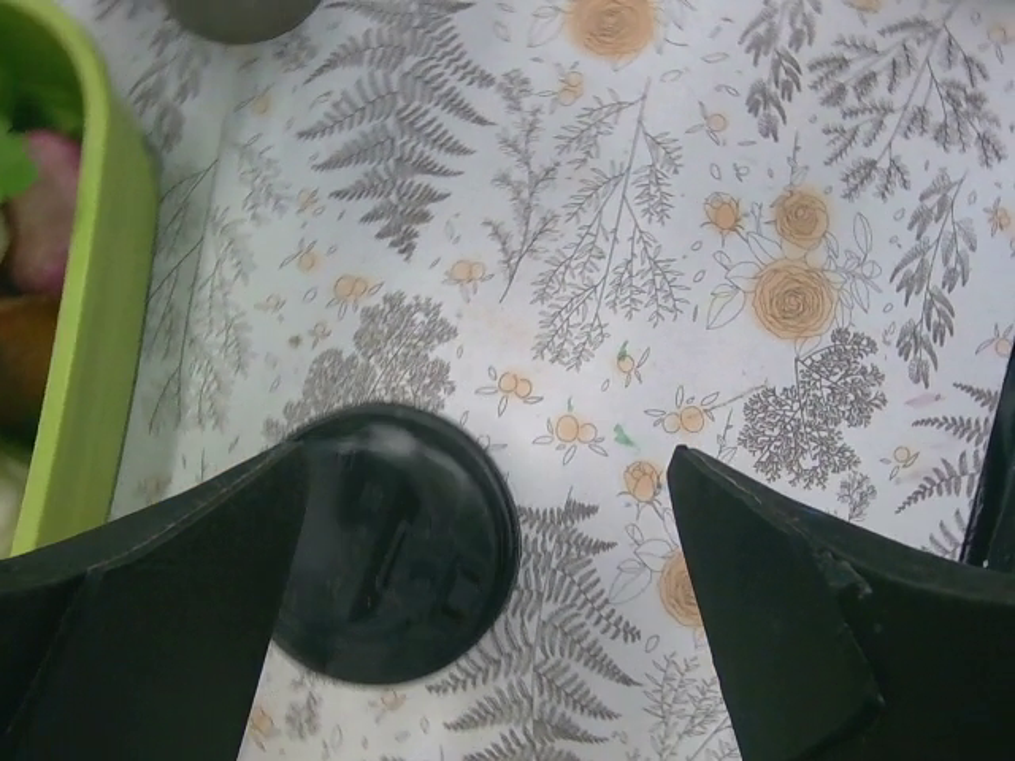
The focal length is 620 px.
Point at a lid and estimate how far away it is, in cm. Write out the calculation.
Pixel: (406, 554)
Edge pixels: (387, 683), (417, 409)
Size in the image = sqrt((417 - 387)^2 + (683 - 409)^2) = 276 px
Actual size ≈ 8.3 cm
Depth = focal length * actual size / size in the image = 620 * 8.3 / 276 = 18.6 cm
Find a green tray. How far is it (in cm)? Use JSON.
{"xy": [51, 62], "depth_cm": 27.9}
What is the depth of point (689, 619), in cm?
29.7
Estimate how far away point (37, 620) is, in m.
0.062
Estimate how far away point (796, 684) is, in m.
0.089
